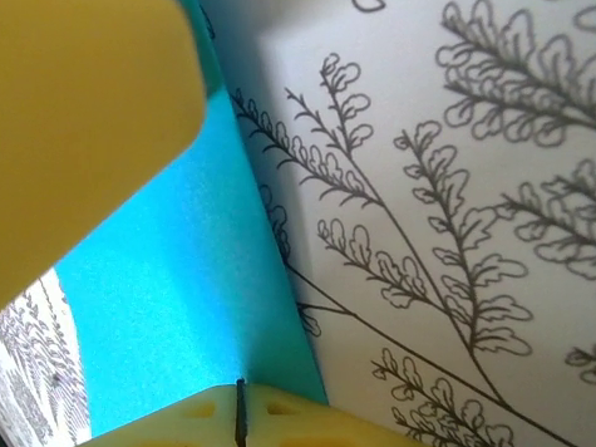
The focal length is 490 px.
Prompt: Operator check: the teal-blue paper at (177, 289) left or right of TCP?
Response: left

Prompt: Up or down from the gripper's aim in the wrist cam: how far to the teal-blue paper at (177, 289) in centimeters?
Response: up 1.8 cm

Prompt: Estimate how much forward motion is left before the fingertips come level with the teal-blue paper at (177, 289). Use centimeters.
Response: ~1.2 cm

